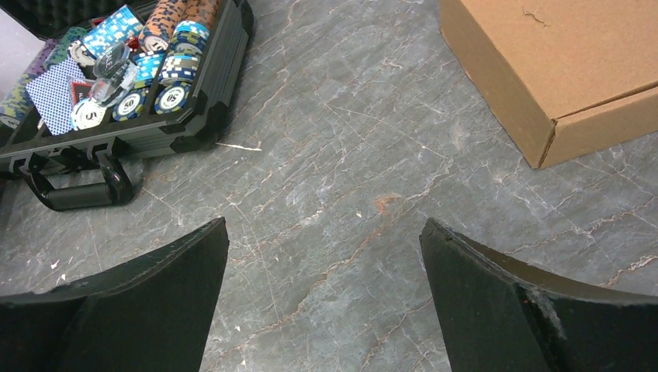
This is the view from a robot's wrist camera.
[request] Would someone who claims the case seen at x=39, y=154 lies right of the image centre be mistaken?
[reply] yes
[request] Relative to the poker chip seen at x=172, y=98, is the camera's pointing error a leftward one?
[reply] no
